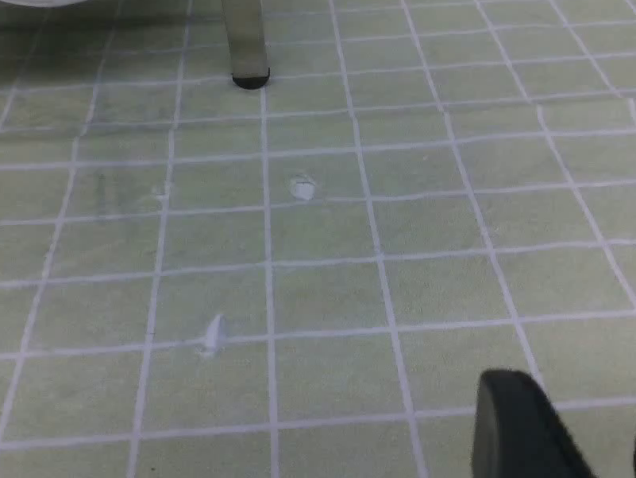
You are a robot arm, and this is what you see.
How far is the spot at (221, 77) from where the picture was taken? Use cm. 39.0 centimeters
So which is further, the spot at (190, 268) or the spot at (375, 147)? The spot at (375, 147)
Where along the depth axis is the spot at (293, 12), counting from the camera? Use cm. 44.1 centimeters
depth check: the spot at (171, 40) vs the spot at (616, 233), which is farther The spot at (171, 40)
